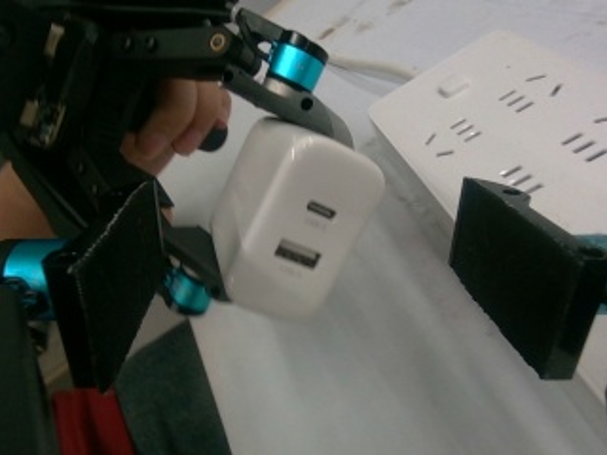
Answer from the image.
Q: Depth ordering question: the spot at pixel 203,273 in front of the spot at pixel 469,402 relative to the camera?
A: yes
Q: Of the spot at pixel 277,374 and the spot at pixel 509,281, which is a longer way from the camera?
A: the spot at pixel 277,374
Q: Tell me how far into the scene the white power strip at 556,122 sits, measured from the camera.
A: about 18.1 cm
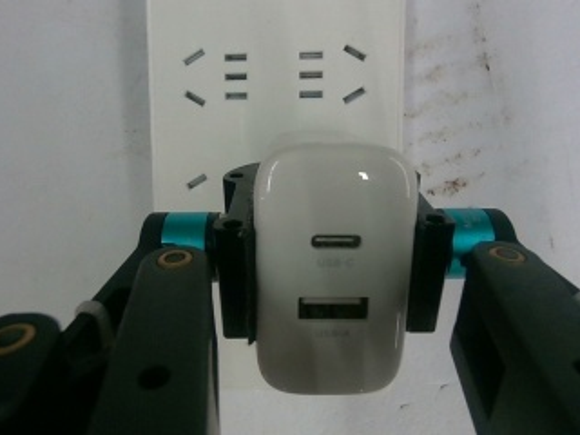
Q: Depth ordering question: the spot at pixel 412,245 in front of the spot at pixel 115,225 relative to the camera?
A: yes
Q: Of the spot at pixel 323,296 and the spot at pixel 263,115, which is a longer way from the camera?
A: the spot at pixel 263,115
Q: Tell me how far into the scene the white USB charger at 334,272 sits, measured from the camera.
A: about 8.3 cm
